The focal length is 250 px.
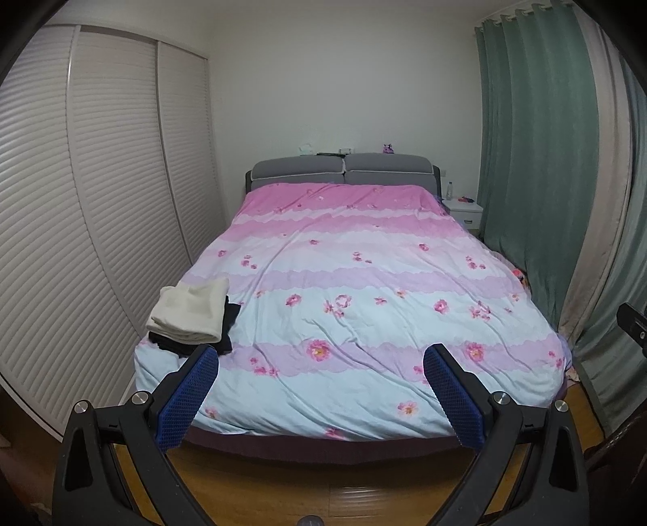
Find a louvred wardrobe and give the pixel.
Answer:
(81, 202)

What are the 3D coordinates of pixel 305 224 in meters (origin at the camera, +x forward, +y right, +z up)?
(1.501, -0.092, 0.305)

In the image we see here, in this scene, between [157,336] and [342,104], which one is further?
[342,104]

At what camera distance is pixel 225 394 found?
2.043 ft

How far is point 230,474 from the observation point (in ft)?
2.601

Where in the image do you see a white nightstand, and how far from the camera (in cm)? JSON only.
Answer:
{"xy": [464, 210], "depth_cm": 218.4}

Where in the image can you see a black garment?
[226, 328]

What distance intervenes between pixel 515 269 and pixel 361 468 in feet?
6.393

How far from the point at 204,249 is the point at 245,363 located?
1.831 meters

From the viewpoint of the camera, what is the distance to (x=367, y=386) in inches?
24.76

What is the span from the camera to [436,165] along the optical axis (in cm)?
225.1

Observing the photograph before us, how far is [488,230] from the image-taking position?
2030 millimetres

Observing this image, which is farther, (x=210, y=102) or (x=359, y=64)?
(x=210, y=102)

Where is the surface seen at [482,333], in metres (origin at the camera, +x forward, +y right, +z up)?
(0.725, 0.576, -0.211)

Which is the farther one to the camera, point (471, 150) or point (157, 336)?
point (471, 150)

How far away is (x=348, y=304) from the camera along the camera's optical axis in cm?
90.0

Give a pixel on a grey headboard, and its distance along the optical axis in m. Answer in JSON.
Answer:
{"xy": [341, 171], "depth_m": 2.153}

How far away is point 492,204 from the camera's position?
6.218 feet

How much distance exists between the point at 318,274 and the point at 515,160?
1983 mm

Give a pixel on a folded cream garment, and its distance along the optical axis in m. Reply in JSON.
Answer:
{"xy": [190, 314], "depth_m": 0.740}

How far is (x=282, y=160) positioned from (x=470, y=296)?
6.735 feet

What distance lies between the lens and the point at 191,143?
6.033 feet
